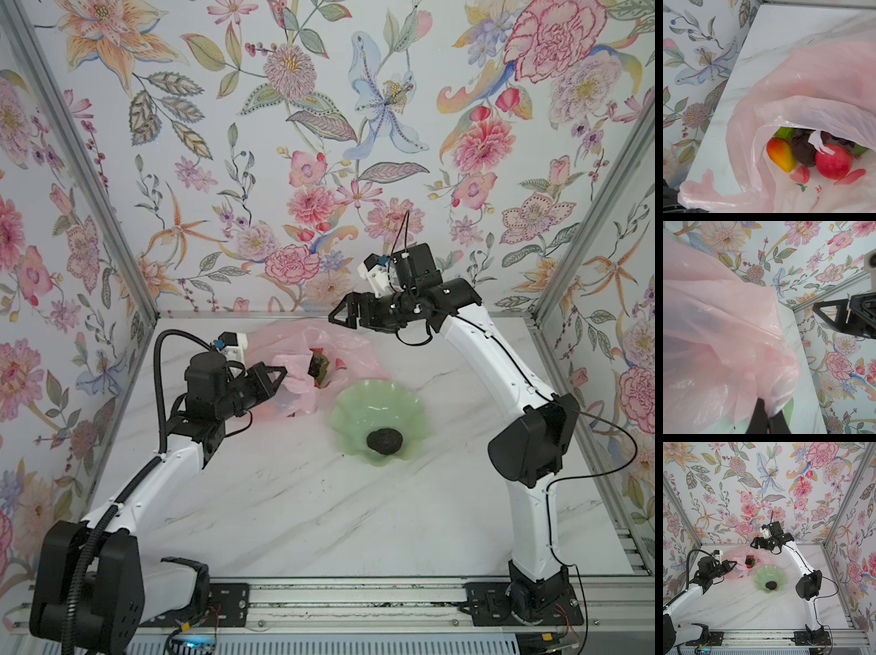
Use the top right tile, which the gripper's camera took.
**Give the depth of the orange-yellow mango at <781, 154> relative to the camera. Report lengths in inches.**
about 15.7 in

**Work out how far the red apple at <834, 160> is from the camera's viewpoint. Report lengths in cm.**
about 31.1 cm

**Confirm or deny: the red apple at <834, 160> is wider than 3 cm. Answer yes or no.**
yes

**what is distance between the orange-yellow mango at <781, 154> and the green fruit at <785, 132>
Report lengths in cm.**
about 4.4 cm

